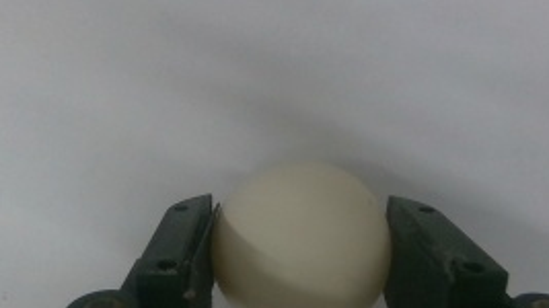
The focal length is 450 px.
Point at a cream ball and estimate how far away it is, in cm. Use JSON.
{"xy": [303, 247], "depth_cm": 8.4}
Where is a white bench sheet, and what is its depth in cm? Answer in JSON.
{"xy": [27, 87], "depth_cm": 14.0}
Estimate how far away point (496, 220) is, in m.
0.138
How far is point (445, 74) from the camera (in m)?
0.143
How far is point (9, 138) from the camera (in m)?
0.138
